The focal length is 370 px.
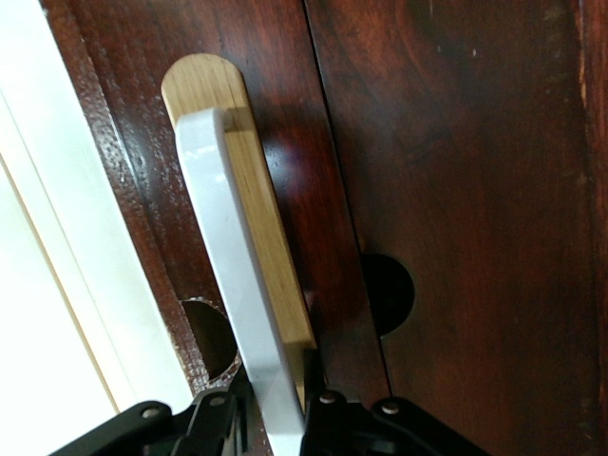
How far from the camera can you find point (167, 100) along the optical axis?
0.133m

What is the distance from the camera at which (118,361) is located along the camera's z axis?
0.181m

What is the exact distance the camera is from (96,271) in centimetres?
16.8

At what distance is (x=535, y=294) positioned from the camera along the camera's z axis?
0.165 meters

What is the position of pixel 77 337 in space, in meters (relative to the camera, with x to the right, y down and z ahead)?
(-0.111, 0.051, 0.177)

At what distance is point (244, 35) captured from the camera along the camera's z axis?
5.45 inches

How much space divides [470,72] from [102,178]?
0.509ft

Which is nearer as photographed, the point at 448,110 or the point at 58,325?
the point at 448,110

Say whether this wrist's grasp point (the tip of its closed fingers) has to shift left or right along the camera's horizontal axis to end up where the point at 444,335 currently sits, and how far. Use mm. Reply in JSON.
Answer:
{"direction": "right", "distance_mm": 76}

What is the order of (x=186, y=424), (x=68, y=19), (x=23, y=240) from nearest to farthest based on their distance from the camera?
(x=186, y=424) < (x=68, y=19) < (x=23, y=240)

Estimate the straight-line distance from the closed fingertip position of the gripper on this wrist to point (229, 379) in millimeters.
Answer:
38

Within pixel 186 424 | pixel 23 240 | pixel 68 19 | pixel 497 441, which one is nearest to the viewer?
pixel 186 424

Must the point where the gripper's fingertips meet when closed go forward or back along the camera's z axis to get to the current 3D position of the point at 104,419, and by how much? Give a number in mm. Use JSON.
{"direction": "forward", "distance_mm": 27}

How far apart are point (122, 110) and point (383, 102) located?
0.342 ft

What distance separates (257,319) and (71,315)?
0.352 ft

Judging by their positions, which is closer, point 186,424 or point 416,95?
point 186,424

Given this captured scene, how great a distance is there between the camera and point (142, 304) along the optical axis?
172mm

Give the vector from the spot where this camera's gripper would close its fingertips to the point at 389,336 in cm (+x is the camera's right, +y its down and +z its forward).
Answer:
(5.0, -0.4, 0.8)

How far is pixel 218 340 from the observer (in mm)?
177

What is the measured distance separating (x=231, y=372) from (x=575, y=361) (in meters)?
0.165

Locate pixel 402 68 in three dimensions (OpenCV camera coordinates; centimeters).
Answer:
(3.6, -6.3, 14.0)

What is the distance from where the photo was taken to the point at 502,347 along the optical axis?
0.172 m

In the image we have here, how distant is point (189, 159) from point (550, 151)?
139 mm

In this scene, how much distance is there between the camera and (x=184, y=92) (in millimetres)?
131

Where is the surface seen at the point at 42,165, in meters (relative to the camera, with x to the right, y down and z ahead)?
(-0.112, -0.029, 0.155)

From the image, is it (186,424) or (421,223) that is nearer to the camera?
(186,424)

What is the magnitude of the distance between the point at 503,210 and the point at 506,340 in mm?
63
